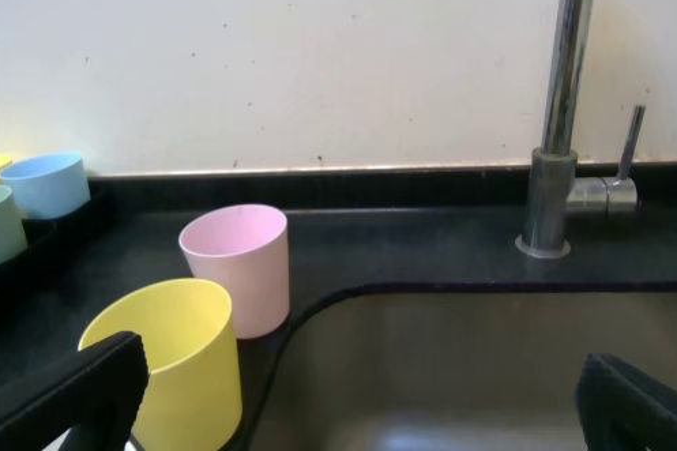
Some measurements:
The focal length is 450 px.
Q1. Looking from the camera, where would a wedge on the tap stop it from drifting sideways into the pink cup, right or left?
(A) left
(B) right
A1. (A)

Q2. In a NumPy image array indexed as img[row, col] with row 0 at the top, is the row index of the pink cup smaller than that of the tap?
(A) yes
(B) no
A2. (B)

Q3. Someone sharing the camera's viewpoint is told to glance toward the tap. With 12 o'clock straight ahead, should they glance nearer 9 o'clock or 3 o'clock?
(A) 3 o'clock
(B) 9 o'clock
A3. (A)

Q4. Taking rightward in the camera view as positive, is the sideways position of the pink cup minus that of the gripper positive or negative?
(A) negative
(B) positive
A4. (A)

